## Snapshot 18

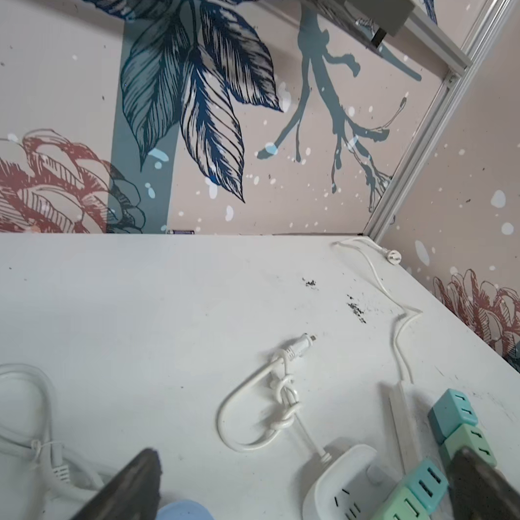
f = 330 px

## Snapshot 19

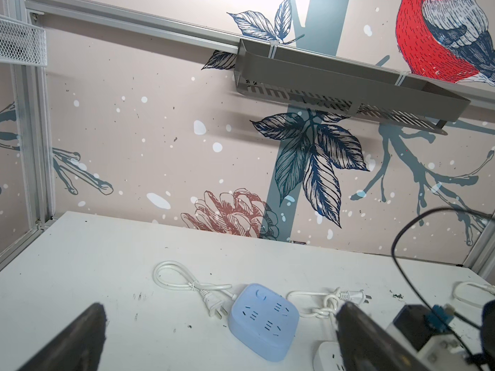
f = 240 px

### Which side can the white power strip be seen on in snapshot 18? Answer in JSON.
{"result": "right"}

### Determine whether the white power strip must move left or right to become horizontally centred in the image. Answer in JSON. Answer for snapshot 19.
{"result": "left"}

